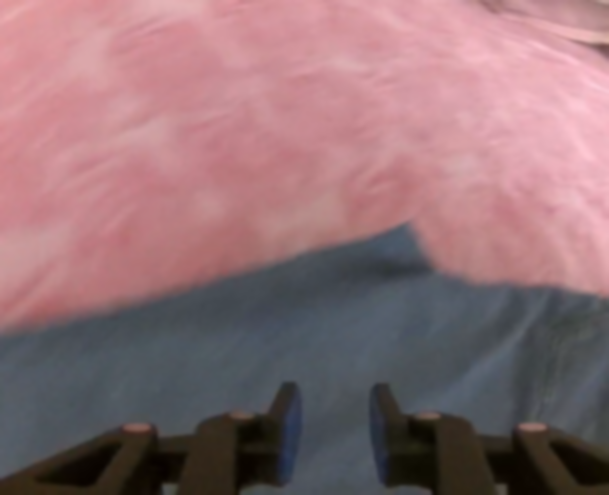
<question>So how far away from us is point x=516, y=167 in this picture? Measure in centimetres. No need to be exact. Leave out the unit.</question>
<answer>45</answer>
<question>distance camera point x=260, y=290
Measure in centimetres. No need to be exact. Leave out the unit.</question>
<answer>26</answer>
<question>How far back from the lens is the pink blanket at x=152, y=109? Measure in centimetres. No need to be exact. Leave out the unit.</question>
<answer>33</answer>
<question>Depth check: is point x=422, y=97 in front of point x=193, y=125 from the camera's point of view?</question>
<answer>no</answer>
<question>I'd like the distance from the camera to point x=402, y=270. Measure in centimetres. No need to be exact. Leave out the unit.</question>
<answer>29</answer>
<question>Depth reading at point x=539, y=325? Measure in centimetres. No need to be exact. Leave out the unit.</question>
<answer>29</answer>
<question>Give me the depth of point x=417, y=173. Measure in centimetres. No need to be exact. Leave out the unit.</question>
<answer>39</answer>
